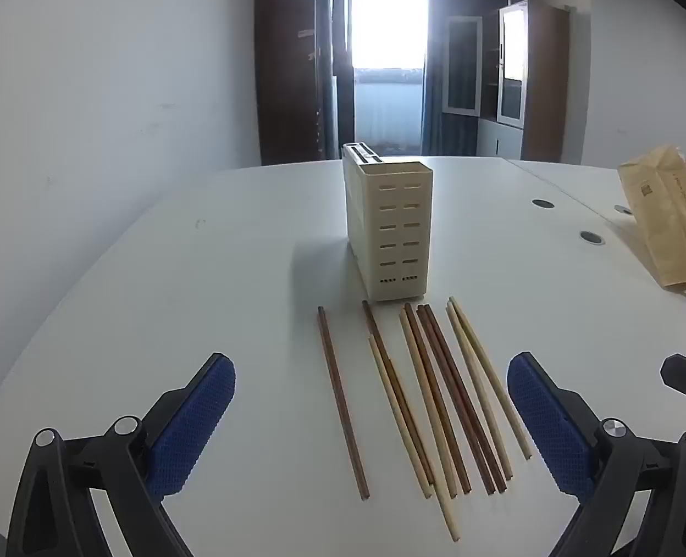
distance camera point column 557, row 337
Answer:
Around 32.3 cm.
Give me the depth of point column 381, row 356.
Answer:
Around 32.7 cm.
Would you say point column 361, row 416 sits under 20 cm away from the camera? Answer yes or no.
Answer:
No.
